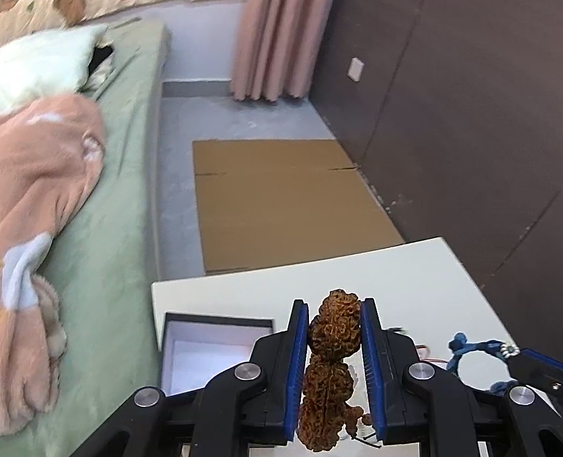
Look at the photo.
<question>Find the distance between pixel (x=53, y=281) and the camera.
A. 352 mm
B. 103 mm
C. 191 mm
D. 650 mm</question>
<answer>A</answer>
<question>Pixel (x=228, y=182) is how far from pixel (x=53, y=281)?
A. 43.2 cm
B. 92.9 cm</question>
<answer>B</answer>
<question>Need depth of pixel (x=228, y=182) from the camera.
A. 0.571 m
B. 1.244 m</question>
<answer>B</answer>
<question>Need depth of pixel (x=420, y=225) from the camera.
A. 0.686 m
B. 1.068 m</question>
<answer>B</answer>
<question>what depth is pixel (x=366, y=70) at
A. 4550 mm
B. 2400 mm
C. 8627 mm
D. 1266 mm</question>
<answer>D</answer>
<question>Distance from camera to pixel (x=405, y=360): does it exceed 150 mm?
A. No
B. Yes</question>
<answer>A</answer>
